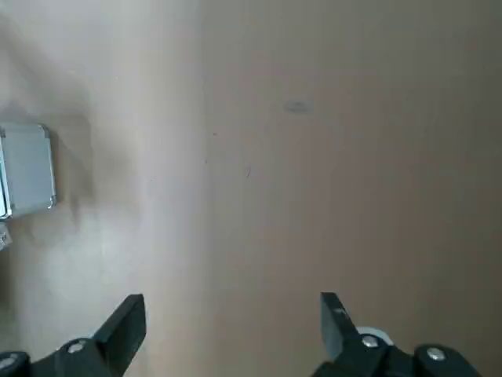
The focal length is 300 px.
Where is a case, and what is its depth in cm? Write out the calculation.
Pixel: (27, 172)
Endpoints: (28, 124), (28, 213)
Size in the image = 213 − 124 = 89 px
Actual size ≈ 15.8 cm
Depth = focal length × actual size ÷ size in the image = 300 × 15.8 ÷ 89 = 53.3 cm
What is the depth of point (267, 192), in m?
0.587
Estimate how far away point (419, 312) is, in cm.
60.6
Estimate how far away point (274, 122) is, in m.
0.568
